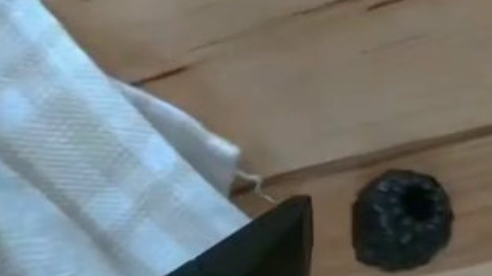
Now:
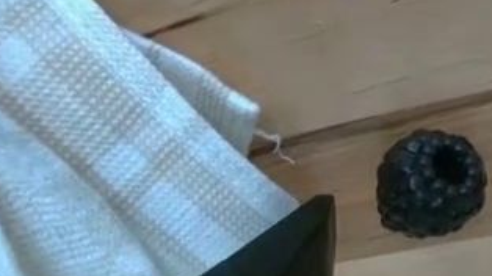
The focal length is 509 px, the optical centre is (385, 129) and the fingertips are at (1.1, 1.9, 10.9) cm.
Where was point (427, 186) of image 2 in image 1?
[397, 223]
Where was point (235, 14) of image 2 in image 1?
[218, 65]
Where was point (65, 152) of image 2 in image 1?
[56, 196]
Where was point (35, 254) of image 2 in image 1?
out of view
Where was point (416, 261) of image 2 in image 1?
out of view
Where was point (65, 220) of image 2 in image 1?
[54, 259]
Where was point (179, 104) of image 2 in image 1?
[164, 149]
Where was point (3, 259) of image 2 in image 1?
out of view
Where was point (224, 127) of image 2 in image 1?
[207, 169]
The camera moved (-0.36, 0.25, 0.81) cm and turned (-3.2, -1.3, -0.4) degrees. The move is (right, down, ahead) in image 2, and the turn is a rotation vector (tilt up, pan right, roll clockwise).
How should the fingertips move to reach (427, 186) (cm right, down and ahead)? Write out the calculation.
Same point in image 1: (397, 223)
Lens distortion: small
With the camera's turn undone = (397, 223) rotated by (3.2, 1.3, 0.4) degrees = (408, 194)
Parallax in x = 408 - 427 = -19 px
Pixels from centre = 408 - 385 = 23 px
Depth = (focal length × move right - pixels from centre × move ahead) / parallax = (509 × (-0.36) - 23 × 0.81) / (-19) = (-183.24 - 18.63) / (-19) = -201.87 / (-19) = 10.6 cm
Right of the camera = (x - centre x) × depth / focal length = (427 - 385) × 10.6 / 509 = 0.9 cm
Down from the camera = (y - centre y) × depth / focal length = (186 - 129) × 10.6 / 509 = 1.2 cm
Offset = (right, down, depth) - fingertips = (0.9, 1.2, 10.6) - (1.1, 1.9, 10.9) = (-0.2, -0.7, -0.3) cm
Between the fingers? yes
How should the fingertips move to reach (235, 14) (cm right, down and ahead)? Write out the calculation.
Same point in image 1: (218, 65)
Lens distortion: small
With the camera's turn undone = (218, 65) rotated by (3.2, 1.3, 0.4) degrees = (230, 35)
Parallax in y = 35 - 14 = 21 px
Pixels from centre = 35 - 129 = -94 px
Depth = (focal length × move down - pixels from centre × move ahead) / parallax = (509 × 0.25 - (-94) × 0.81) / 21 = (127.25 - (-76.14)) / 21 = 203.39 / 21 = 9.7 cm
Right of the camera = (x - centre x) × depth / focal length = (235 - 385) × 9.7 / 509 = -2.9 cm
Down from the camera = (y - centre y) × depth / focal length = (14 - 129) × 9.7 / 509 = -2.2 cm
Offset = (right, down, depth) - fingertips = (-2.9, -2.2, 9.7) - (1.1, 1.9, 10.9) = (-4.0, -4.1, -1.2) cm
Between the fingers? no
